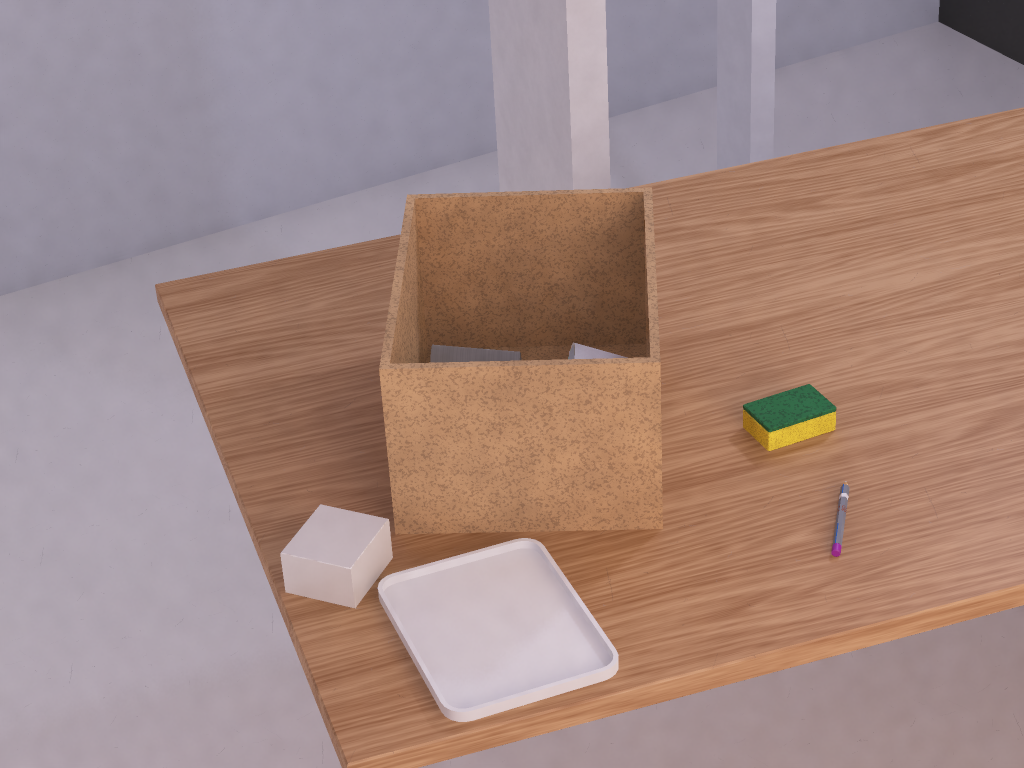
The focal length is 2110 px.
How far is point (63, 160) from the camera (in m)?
4.529
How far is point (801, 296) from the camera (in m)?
2.771
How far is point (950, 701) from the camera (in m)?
3.354
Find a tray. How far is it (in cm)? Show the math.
Position in the image: (496, 629)
Opposite edges: (409, 654), (582, 601)
Size in the image = sqrt((582 - 409)^2 + (654 - 601)^2) = 181 px
True size: about 19.7 cm
Distance from the camera = focal length * true size / size in the image = 2110 * 19.7 / 181 = 229.7 cm
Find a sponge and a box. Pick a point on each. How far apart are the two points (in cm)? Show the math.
Sponge: pixel (789, 417), depth: about 247.4 cm
Box: pixel (337, 556), depth: about 225.6 cm
Gap across the image: about 53.1 cm
Depth gap = 247.4 - 225.6 = 21.8 cm
Distance = sqrt(gap across the image^2 + depth gap^2) = sqrt(53.1^2 + 21.8^2) = 57.4 cm
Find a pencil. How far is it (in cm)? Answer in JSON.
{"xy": [840, 520], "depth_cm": 234.1}
